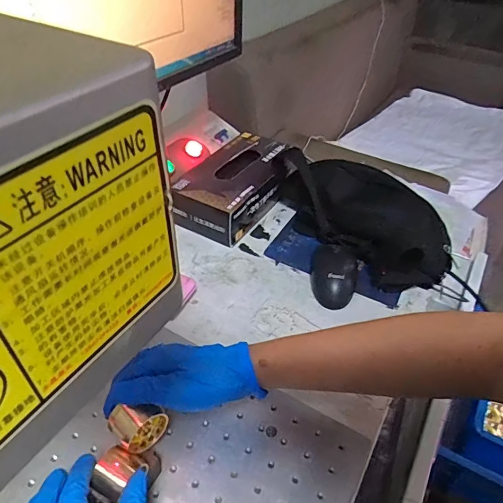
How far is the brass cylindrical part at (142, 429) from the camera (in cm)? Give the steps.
Endpoints: (107, 422), (168, 422)
True size ≈ 5.2 cm
Size in the image = 168 - 107 = 61 px
Focal length ≈ 420 px
Distance from the camera = focal length × true size / size in the image = 420 × 5.2 / 61 = 35.8 cm
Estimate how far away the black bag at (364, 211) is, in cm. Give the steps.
Endpoints: (287, 149), (439, 283)
True size ≈ 29.9 cm
Size in the image = √((439 - 287)² + (283 - 149)²) = 203 px
Distance from the camera = focal length × true size / size in the image = 420 × 29.9 / 203 = 61.9 cm
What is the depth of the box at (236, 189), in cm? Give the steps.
Endpoints: (186, 229), (278, 141)
True size ≈ 21.0 cm
Size in the image = √((278 - 186)² + (229 - 141)²) = 127 px
Distance from the camera = focal length × true size / size in the image = 420 × 21.0 / 127 = 69.4 cm
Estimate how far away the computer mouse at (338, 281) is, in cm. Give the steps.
Endpoints: (334, 244), (334, 310)
True size ≈ 9.0 cm
Size in the image = 310 - 244 = 66 px
Distance from the camera = focal length × true size / size in the image = 420 × 9.0 / 66 = 57.3 cm
